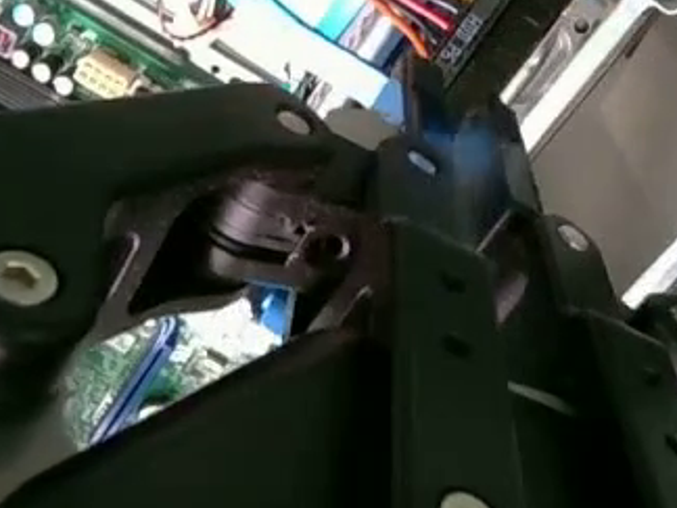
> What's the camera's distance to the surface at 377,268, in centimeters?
9.7 centimeters
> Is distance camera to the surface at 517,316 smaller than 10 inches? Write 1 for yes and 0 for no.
1
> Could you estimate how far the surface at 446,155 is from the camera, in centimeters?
12.5 centimeters
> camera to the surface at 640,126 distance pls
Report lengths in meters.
0.265 meters
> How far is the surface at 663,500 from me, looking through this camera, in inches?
3.1 inches
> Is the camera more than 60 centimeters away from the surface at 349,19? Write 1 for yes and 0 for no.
0
